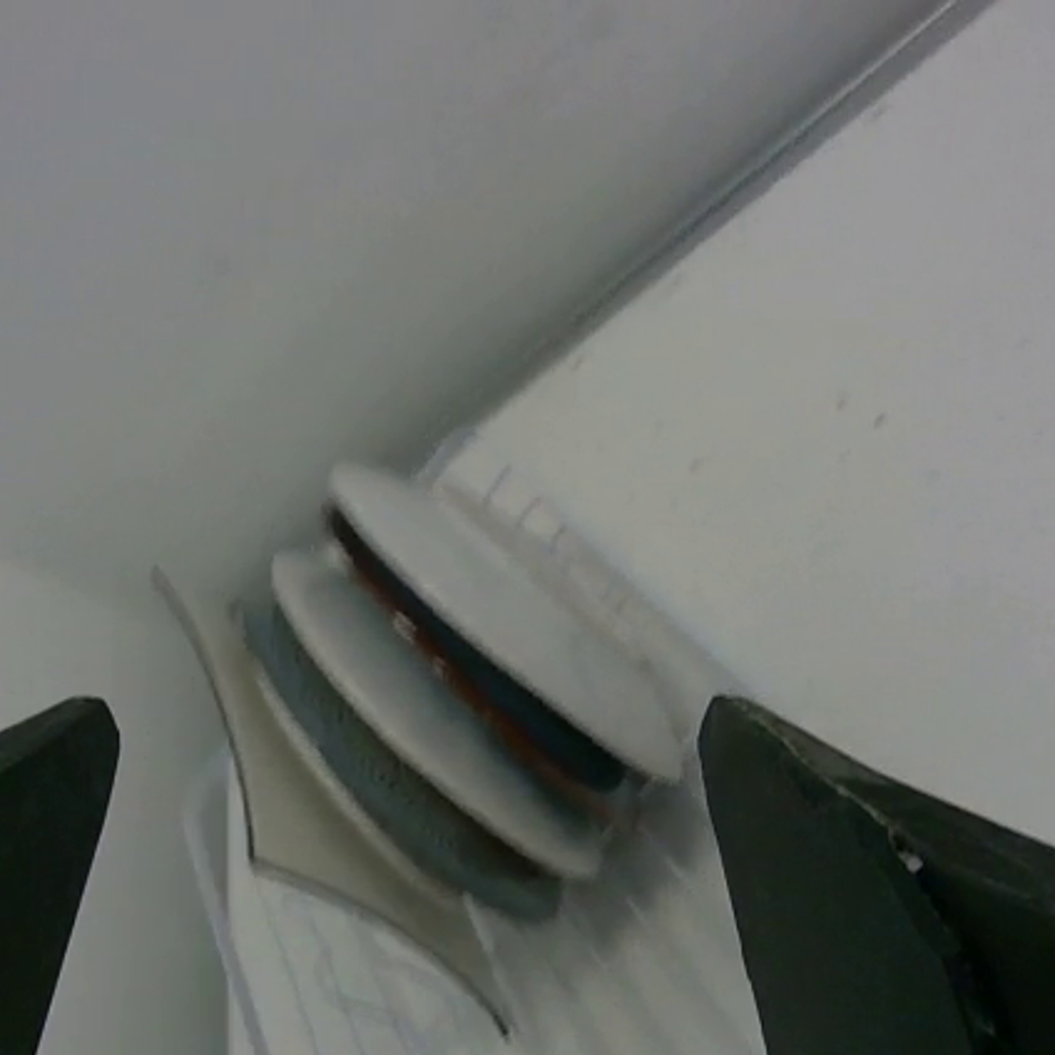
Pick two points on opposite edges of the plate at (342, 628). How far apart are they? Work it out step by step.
Actual size ≈ 19.3 cm
Edges: (273, 563), (581, 877)
Size in pixels = sqrt((581 - 273)^2 + (877 - 563)^2) = 440 px
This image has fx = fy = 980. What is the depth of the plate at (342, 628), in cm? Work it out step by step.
Distance = focal length * actual size / size in pixels = 980 * 19.3 / 440 = 43.0 cm
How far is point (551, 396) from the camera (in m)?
0.692
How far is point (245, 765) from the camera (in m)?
0.375
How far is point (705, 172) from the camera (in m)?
0.669
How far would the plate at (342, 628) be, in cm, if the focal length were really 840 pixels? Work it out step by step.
Distance = focal length * actual size / size in pixels = 840 * 19.3 / 440 = 36.8 cm
